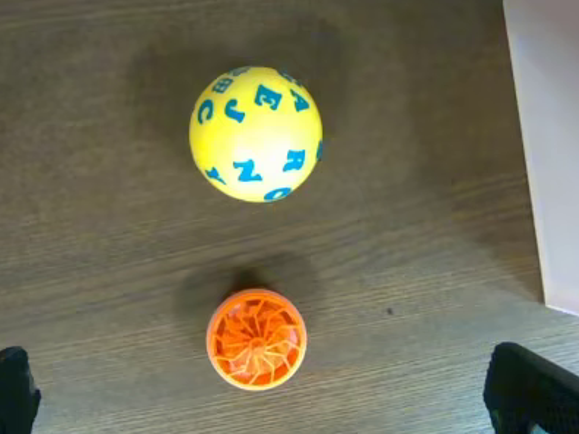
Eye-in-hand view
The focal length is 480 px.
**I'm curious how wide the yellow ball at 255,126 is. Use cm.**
approximately 6.2cm

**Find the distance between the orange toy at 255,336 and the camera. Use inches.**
approximately 9.5in

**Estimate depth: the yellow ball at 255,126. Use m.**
approximately 0.210m

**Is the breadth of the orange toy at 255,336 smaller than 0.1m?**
yep

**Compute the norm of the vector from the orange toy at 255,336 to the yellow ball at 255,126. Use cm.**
approximately 10.5cm

